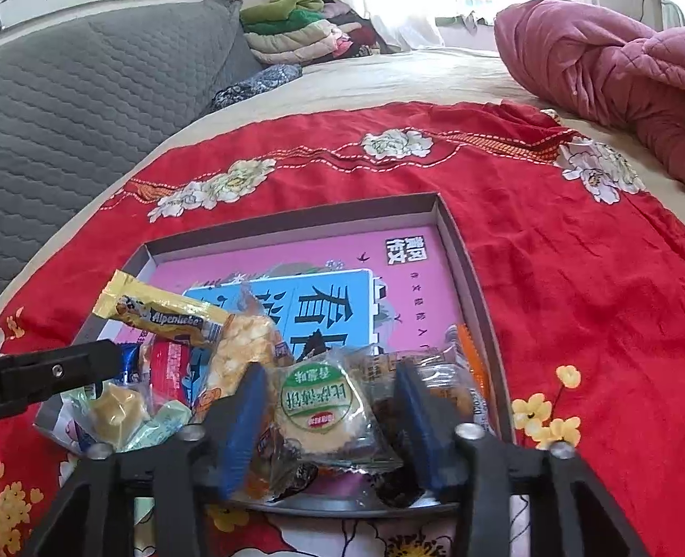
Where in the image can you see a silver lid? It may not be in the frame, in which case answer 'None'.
None

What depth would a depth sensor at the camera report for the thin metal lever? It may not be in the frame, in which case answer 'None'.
None

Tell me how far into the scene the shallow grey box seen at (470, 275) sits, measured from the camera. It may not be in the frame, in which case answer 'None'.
Estimated at 18.2 cm.

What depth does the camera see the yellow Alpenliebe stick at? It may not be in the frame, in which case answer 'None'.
It's 17.7 cm away.

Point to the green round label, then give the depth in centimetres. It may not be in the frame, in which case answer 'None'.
(321, 407), 10.9 cm

